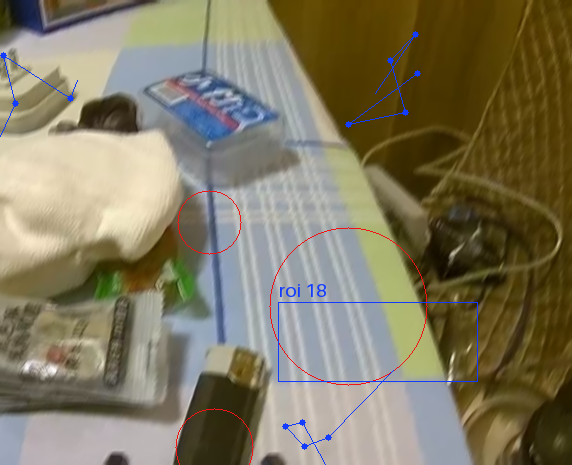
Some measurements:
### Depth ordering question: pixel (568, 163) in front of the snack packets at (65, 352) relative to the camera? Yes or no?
no

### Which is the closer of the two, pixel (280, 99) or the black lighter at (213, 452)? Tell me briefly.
The black lighter at (213, 452).

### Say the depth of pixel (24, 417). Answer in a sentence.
Its depth is about 16.7 centimeters.

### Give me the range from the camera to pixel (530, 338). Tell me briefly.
65.8 centimeters or so.

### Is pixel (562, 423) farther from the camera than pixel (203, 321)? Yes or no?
yes

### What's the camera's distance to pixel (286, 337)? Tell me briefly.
21.1 centimeters.

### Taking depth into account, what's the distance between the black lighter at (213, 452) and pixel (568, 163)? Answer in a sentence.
It's about 63.5 centimeters.

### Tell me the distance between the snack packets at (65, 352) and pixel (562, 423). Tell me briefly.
Just about 32.8 centimeters.

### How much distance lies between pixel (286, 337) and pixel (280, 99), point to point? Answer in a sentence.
The distance is about 21.6 centimeters.

